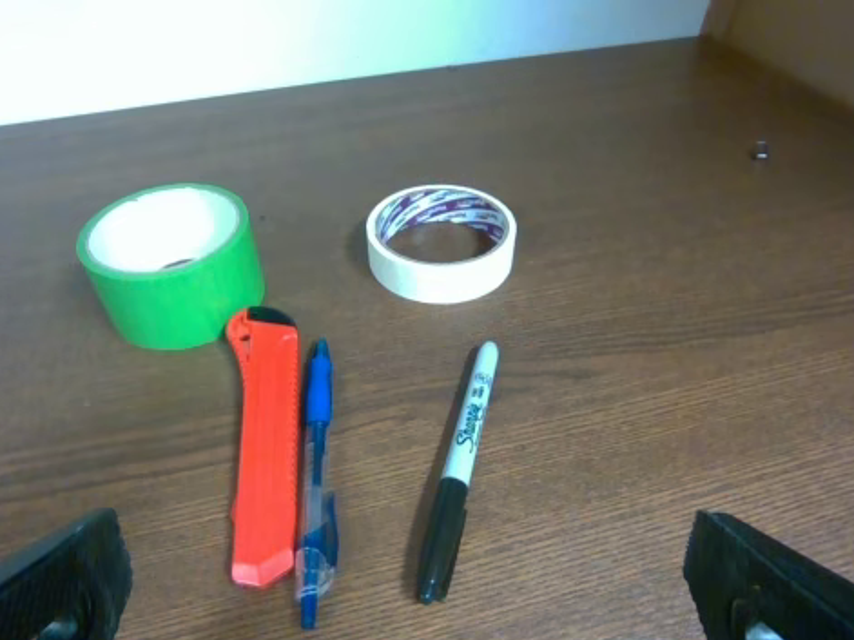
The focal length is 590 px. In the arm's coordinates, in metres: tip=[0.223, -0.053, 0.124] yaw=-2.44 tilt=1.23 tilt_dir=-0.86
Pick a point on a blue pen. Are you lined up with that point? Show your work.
Blue pen: at (318, 550)
Spot straight below the gripper: below the image
Gap right in the image ≈ -0.041 m
Gap up in the image ≈ 0.060 m
Image right, in the arm's axes = (cos(yaw), sin(yaw)) = (cos(-2.44), sin(-2.44)) = (-0.764, -0.645)
Image up, in the arm's axes = (-sin(yaw), cos(yaw)) = (0.645, -0.764)
Move = gap right × image right + gap up × image up = -0.041 × (-0.764, -0.645) + 0.060 × (0.645, -0.764) = (0.070, -0.019) m
Goal = tip + move = (0.223, -0.053) + (0.070, -0.019) = (0.293, -0.072) m
Distance to move = √(0.070² + (-0.019)²) = 0.073 m
Lined up (within 0.02 m)? 0.073 ≥ 0.02, so no
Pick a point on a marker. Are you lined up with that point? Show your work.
Marker: at (446, 517)
Spot straight below the gripper: below the image
Gap right in the image ≈ 0.010 m
Gap up in the image ≈ 0.073 m
Image right, in the arm's axes = (cos(yaw), sin(yaw)) = (cos(-2.44), sin(-2.44)) = (-0.764, -0.645)
Image up, in the arm's axes = (-sin(yaw), cos(yaw)) = (0.645, -0.764)
Move = gap right × image right + gap up × image up = 0.010 × (-0.764, -0.645) + 0.073 × (0.645, -0.764) = (0.039, -0.062) m
Goal = tip + move = (0.223, -0.053) + (0.039, -0.062) = (0.262, -0.115) m
Distance to move = √(0.039² + (-0.062)²) = 0.073 m
Lined up (within 0.02 m)? 0.073 ≥ 0.02, so no
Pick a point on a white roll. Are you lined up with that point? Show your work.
White roll: at (456, 281)
Spot straight below the gripper: below the image
Gap right in the image ≈ 0.020 m
Gap up in the image ≈ 0.215 m
Image right, in the arm's axes = (cos(yaw), sin(yaw)) = (cos(-2.44), sin(-2.44)) = (-0.764, -0.645)
Image up, in the arm's axes = (-sin(yaw), cos(yaw)) = (0.645, -0.764)
Move = gap right × image right + gap up × image up = 0.020 × (-0.764, -0.645) + 0.215 × (0.645, -0.764) = (0.123, -0.177) m
Goal = tip + move = (0.223, -0.053) + (0.123, -0.177) = (0.346, -0.230) m
Distance to move = √(0.123² + (-0.177)²) = 0.216 m
Lined up (within 0.02 m)? 0.216 ≥ 0.02, so no
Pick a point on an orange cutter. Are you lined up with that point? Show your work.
Orange cutter: at (262, 329)
Spot straight below the gripper: below the image
Gap right in the image ≈ -0.083 m
Gap up in the image ≈ 0.175 m
Image right, in the arm's axes = (cos(yaw), sin(yaw)) = (cos(-2.44), sin(-2.44)) = (-0.764, -0.645)
Image up, in the arm's axes = (-sin(yaw), cos(yaw)) = (0.645, -0.764)
Move = gap right × image right + gap up × image up = -0.083 × (-0.764, -0.645) + 0.175 × (0.645, -0.764) = (0.176, -0.080) m
Goal = tip + move = (0.223, -0.053) + (0.176, -0.080) = (0.399, -0.133) m
Distance to move = √(0.176² + (-0.080)²) = 0.193 m
Lined up (within 0.02 m)? 0.193 ≥ 0.02, so no
